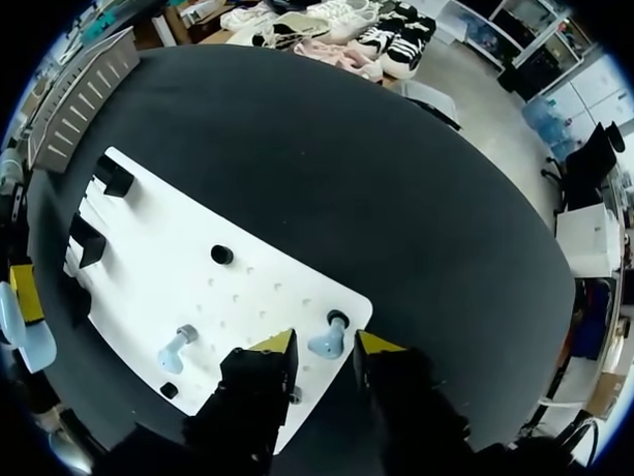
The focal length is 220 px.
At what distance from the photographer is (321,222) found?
0.143 m

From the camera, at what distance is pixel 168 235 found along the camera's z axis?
5.07 inches

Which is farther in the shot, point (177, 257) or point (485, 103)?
point (485, 103)

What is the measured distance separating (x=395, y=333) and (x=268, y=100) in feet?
0.686

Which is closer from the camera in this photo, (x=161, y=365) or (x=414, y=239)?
(x=161, y=365)

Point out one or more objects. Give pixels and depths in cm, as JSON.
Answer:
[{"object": "black peg", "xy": [221, 255], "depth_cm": 12.0}]

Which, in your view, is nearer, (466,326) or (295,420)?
(295,420)

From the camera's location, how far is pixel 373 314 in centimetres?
13.6

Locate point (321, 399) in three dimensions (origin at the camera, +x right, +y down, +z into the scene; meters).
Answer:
(0.002, 0.114, 0.124)

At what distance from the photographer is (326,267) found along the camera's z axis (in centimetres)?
14.0

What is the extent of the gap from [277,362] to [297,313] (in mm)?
54

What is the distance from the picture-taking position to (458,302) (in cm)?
14.1

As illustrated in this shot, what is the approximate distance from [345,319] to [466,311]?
0.357 feet

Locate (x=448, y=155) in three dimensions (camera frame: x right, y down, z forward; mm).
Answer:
(116, -75, 159)

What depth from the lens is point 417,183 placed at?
15.2 centimetres

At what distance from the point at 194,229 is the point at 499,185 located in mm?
273

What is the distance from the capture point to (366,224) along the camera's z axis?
0.476ft

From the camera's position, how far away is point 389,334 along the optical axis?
0.135 m
